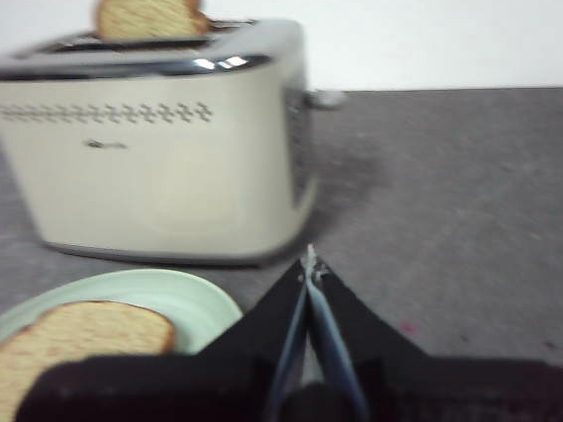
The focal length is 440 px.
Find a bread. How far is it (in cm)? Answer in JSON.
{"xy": [75, 338], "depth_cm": 29.4}
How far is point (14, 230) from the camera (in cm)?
46.2
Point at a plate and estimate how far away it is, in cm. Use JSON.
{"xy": [198, 304], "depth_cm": 32.8}
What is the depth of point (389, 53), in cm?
73.3
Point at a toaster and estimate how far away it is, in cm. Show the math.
Position in the image: (154, 166)
Edges: (158, 39), (178, 261)
Apparent span = sqrt((178 - 158)^2 + (261 - 39)^2) = 223 px
Real span ≈ 18.0 cm
Depth = focal length * real span / apparent span = 440 * 18.0 / 223 = 35.5 cm
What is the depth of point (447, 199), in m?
0.450
